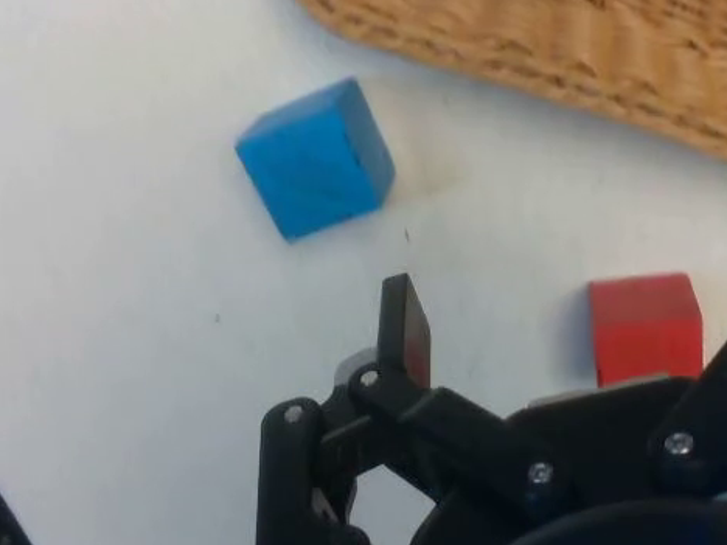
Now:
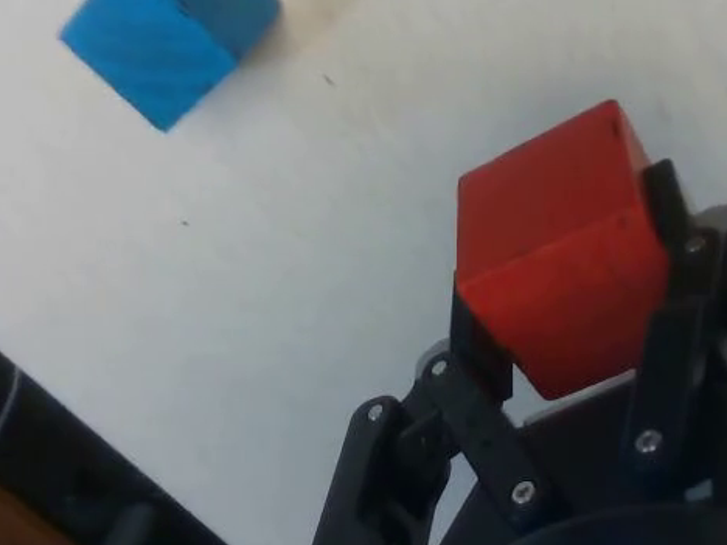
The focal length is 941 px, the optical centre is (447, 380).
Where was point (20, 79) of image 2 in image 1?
[124, 166]
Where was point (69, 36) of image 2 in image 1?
[243, 149]
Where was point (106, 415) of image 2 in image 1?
[33, 488]
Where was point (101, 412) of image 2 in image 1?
[29, 484]
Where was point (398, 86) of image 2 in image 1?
[463, 254]
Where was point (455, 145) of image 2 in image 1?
[490, 309]
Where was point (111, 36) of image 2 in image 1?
[284, 160]
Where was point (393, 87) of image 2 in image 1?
[459, 254]
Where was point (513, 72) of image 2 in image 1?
[556, 266]
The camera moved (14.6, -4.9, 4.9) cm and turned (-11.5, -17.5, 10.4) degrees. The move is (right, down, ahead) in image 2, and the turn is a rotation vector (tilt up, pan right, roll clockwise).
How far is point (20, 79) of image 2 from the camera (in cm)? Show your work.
Match in image 1: (124, 166)
Lens distortion: small
Corrected for the turn = (124, 166) rotated by (11.5, 17.5, -10.4) degrees = (363, 13)
Shift in x = 363 - 20 = 343 px
Pixels from centre = 363 - 447 = -84 px
Depth = (focal length * move right - pixels from centre * move ahead) / shift = (941 * 14.6 - (-84) * 4.9) / 343 = (13738.6 - (-411.6)) / 343 = 14150.2 / 343 = 41.3 cm
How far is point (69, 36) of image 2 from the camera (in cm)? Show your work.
Match in image 1: (243, 149)
Lens distortion: small
Corrected for the turn = (243, 149) rotated by (11.5, 17.5, -10.4) degrees = (471, -38)
Shift in x = 471 - 69 = 402 px
Pixels from centre = 471 - 447 = 24 px
Depth = (focal length * move right - pixels from centre * move ahead) / shift = (941 * 14.6 - 24 * 4.9) / 402 = (13738.6 - 117.6) / 402 = 13621 / 402 = 33.9 cm
